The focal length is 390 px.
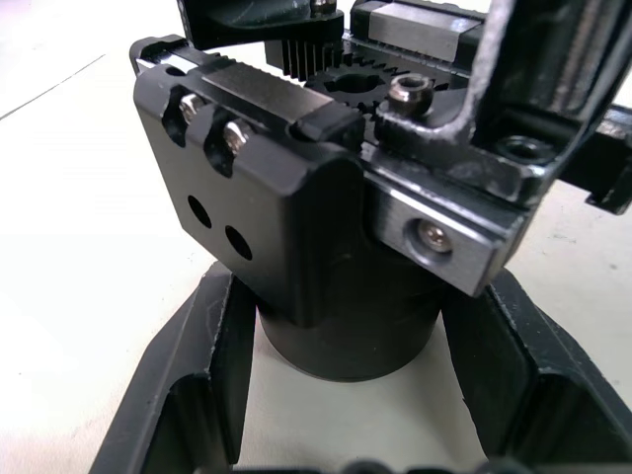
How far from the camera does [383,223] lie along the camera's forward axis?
53mm

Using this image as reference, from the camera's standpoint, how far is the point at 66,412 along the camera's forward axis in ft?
0.278

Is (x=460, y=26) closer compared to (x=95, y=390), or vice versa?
(x=460, y=26)

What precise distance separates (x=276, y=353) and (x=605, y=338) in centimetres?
7.6

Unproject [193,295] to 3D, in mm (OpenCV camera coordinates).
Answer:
(-22, 10, 69)

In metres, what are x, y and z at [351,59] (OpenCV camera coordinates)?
(0.006, -0.032, 0.070)

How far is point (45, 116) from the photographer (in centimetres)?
18.1

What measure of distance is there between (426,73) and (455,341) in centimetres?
5.1

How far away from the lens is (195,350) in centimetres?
5.9

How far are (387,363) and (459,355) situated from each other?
0.049 feet

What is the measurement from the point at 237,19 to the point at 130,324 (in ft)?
0.247

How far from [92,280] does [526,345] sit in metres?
0.107

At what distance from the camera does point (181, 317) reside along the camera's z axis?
6.5cm

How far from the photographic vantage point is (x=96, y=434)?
3.19 inches

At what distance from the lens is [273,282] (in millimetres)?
57

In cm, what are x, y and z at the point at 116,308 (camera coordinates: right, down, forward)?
(-5.3, 1.8, 10.2)

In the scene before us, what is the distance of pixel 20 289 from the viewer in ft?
0.358

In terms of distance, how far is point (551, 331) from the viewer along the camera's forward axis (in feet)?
0.200

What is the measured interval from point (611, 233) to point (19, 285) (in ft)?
0.556

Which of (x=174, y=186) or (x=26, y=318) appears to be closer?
(x=174, y=186)
